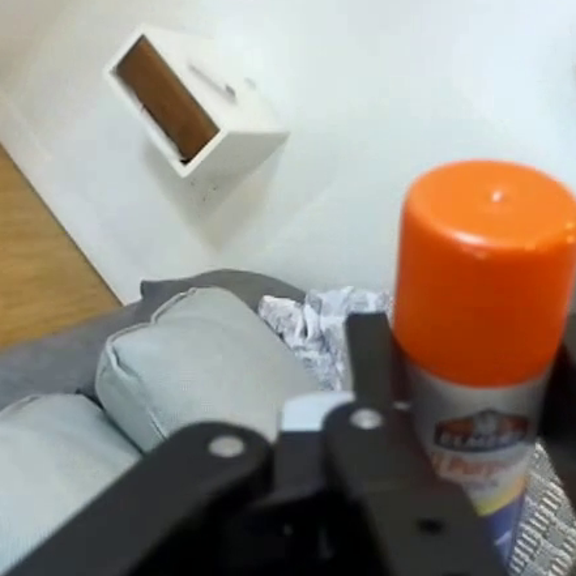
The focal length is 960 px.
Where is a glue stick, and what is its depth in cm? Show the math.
Position in the image: (490, 218)
Opposite edges: (395, 333), (549, 370)
Size in the image = sqrt((549 - 395)^2 + (370 - 333)^2) = 158 px
Physical size ≈ 2.5 cm
Distance from the camera = focal length * physical size / size in the image = 960 * 2.5 / 158 = 15.2 cm
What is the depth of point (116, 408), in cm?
106.1
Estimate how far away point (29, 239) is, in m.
2.524
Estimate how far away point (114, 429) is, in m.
1.091
